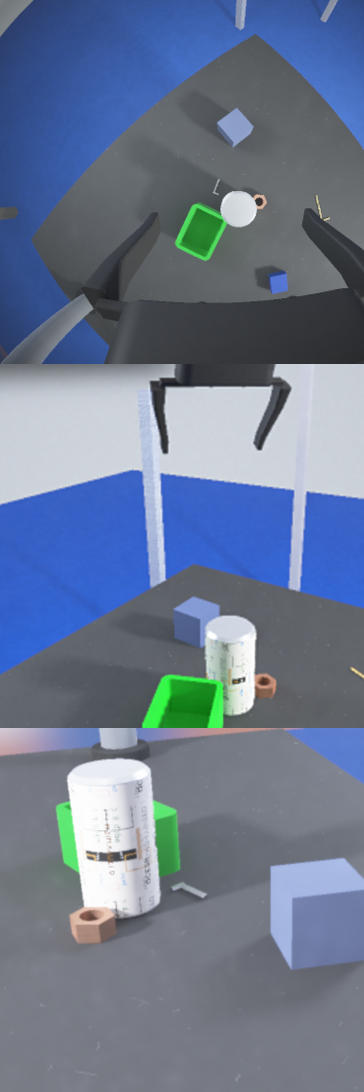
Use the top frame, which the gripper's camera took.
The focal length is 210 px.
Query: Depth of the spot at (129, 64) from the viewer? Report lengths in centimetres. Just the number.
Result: 158.0
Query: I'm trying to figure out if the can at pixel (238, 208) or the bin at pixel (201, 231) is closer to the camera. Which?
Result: can
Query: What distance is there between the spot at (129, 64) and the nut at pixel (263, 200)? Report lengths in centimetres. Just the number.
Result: 164.9
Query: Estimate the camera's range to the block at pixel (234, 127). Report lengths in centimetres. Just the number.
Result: 44.2
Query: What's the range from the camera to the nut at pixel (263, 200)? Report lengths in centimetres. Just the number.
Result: 46.1
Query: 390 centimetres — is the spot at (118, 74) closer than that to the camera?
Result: Yes
